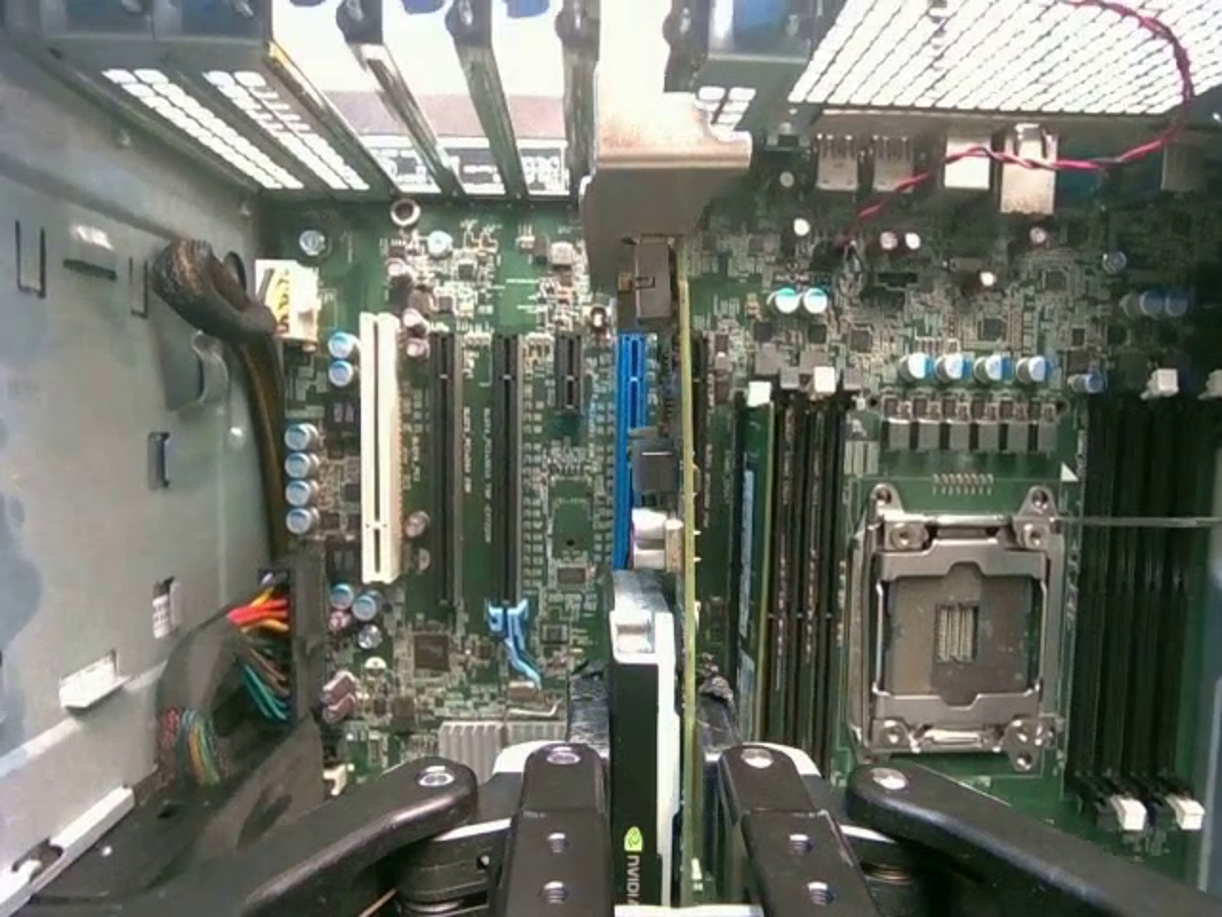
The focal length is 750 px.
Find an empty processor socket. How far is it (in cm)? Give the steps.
Position in the image: (955, 631)
Opposite edges: (950, 752), (961, 515)
Size in pixels = sqrt((961 - 950)**2 + (752 - 515)**2) = 237 px
Physical size ~ 8.3 cm
Depth = focal length * physical size / size in pixels = 750 * 8.3 / 237 = 26.3 cm
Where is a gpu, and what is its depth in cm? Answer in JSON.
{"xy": [642, 705], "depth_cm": 12.2}
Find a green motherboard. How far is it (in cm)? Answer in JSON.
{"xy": [547, 518], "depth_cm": 25.5}
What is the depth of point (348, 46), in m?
0.14
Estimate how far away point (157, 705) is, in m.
0.19
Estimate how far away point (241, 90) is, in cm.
15.9
